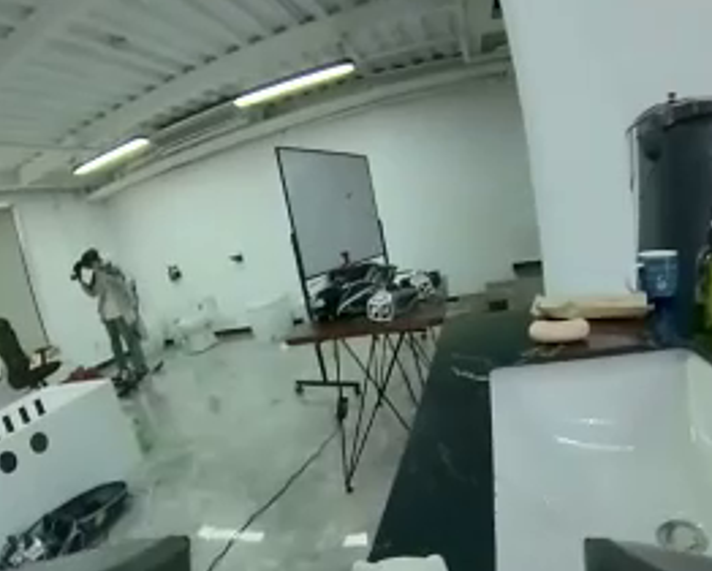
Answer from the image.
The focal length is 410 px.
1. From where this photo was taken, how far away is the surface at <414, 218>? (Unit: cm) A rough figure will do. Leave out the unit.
480
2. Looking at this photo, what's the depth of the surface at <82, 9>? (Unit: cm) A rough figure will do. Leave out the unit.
230
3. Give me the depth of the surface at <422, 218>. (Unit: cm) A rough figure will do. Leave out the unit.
478
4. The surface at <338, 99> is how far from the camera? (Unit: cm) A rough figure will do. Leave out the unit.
462
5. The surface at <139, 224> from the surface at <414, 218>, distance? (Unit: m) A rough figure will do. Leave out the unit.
3.91
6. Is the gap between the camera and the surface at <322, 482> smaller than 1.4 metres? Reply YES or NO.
NO
